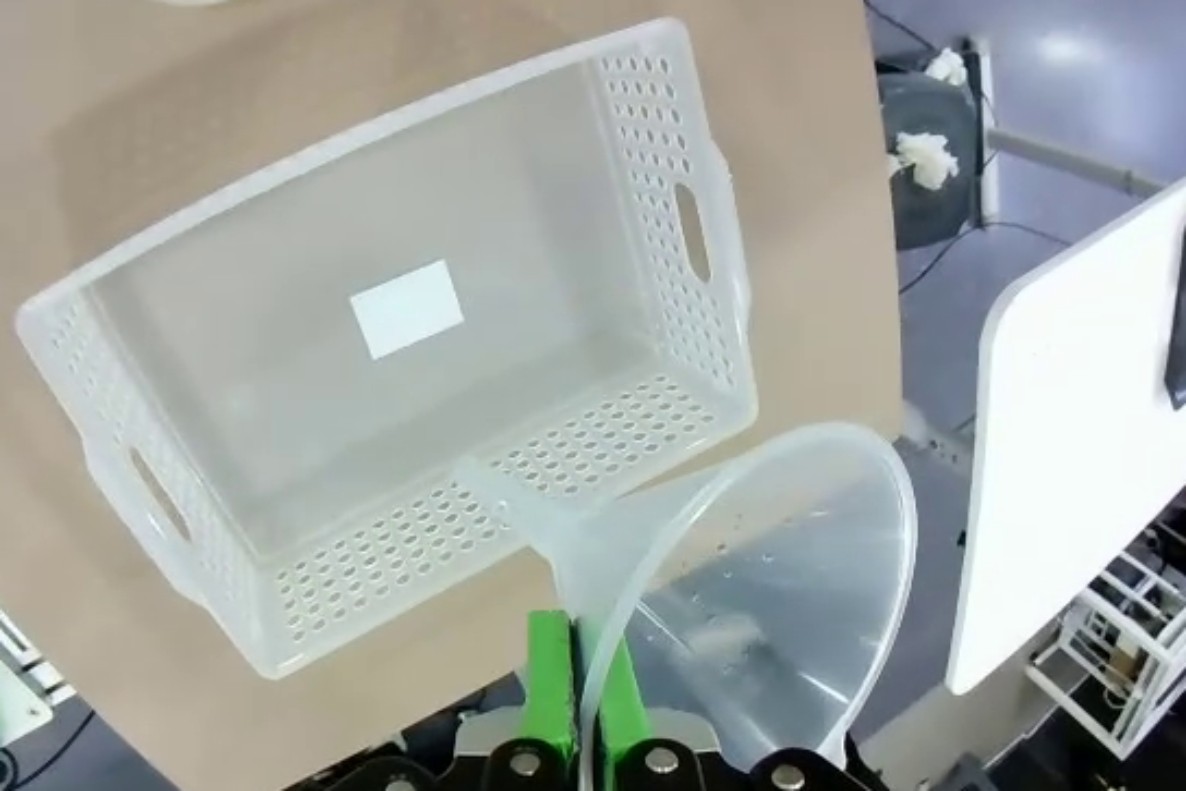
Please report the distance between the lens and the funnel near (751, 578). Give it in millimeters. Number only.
182
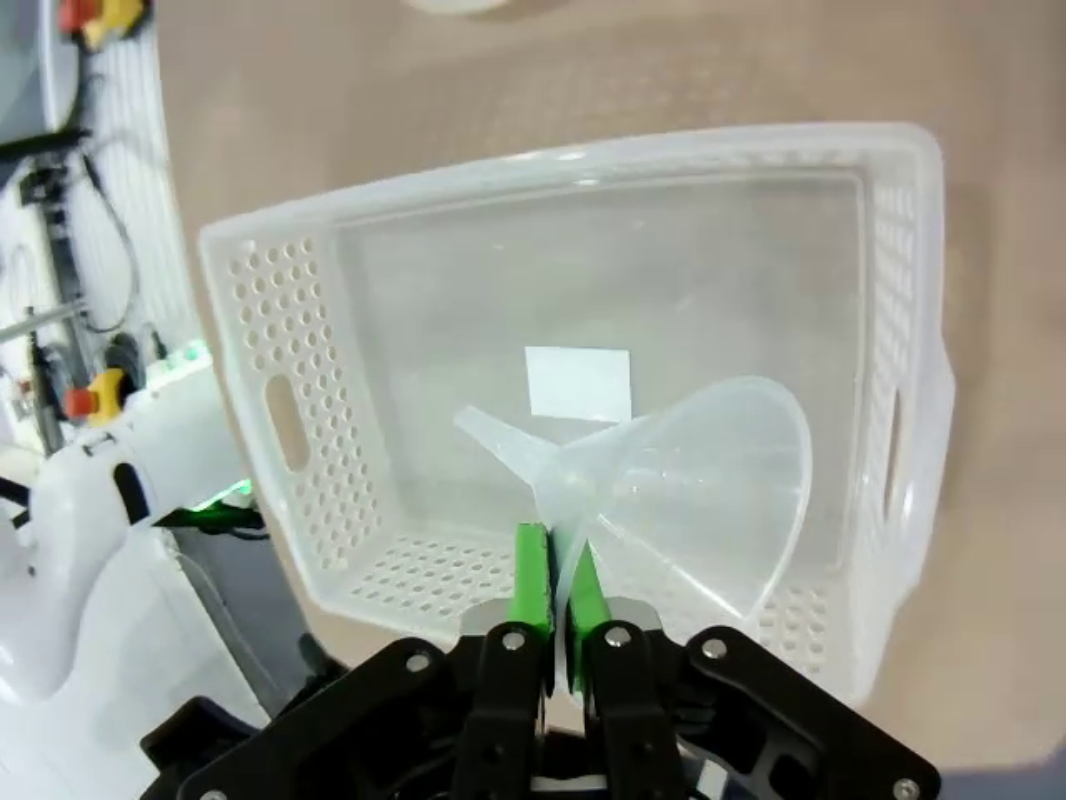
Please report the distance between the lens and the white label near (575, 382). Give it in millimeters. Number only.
283
